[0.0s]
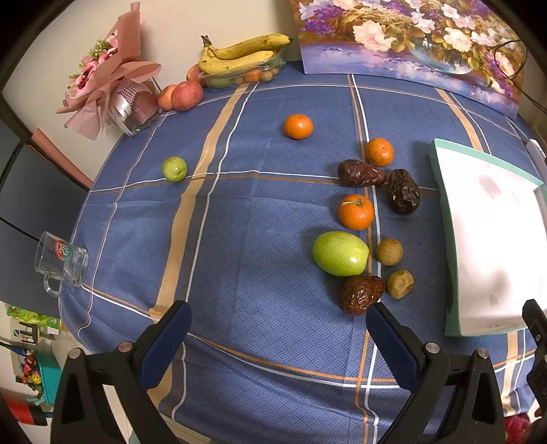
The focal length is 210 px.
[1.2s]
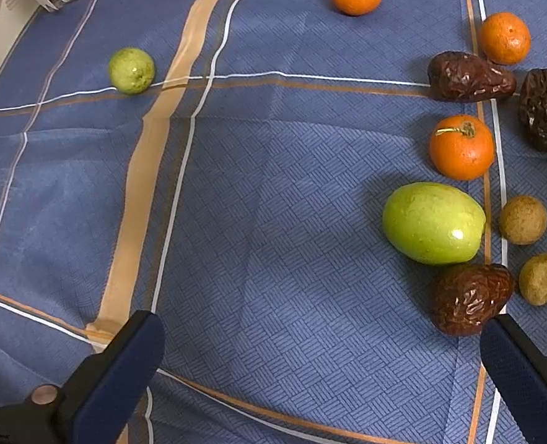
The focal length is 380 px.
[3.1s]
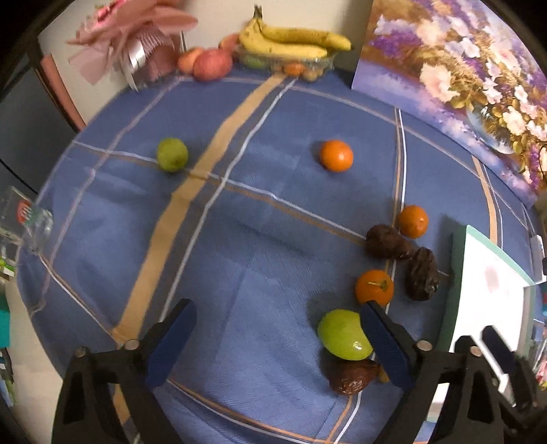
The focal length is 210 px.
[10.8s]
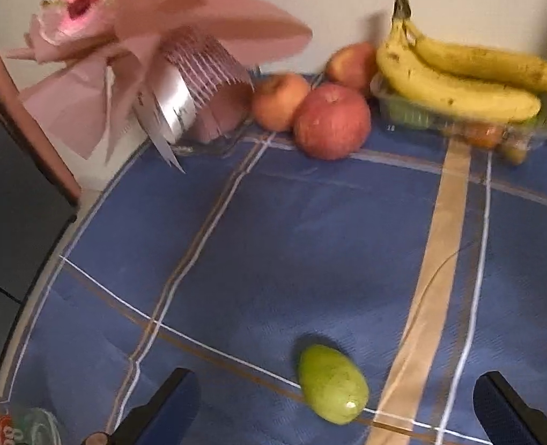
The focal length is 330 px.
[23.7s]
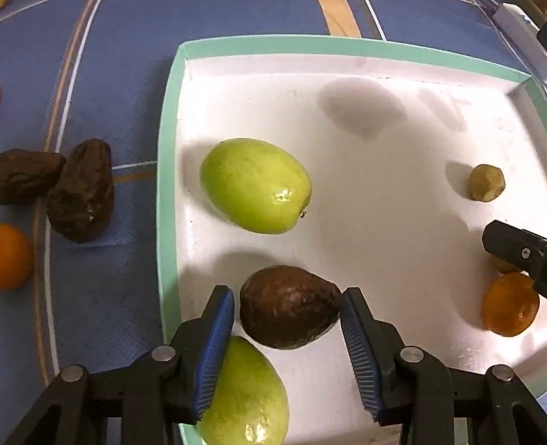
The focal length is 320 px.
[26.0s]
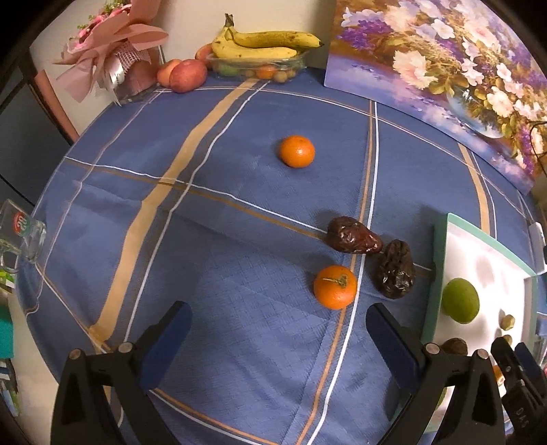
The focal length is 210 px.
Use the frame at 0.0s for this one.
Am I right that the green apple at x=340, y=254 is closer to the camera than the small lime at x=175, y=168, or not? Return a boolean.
True
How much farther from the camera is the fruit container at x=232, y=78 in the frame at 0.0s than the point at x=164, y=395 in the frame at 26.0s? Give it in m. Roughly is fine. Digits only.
0.22
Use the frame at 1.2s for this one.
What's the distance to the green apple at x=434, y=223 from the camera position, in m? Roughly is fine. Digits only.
0.16
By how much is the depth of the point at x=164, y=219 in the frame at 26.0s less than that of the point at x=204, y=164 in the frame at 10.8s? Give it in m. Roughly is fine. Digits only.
0.17
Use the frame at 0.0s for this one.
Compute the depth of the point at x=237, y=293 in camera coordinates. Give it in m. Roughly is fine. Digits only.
0.20
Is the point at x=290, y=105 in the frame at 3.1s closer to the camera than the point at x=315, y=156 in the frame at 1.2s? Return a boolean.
False
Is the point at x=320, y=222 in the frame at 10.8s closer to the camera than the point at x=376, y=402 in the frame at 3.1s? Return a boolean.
False
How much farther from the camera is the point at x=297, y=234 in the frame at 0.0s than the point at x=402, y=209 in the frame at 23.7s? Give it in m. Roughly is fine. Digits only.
0.05
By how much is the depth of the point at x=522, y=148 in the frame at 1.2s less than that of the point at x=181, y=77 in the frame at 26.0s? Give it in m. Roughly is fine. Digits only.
0.09
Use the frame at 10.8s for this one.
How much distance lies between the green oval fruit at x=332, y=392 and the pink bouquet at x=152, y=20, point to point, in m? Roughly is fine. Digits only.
0.27
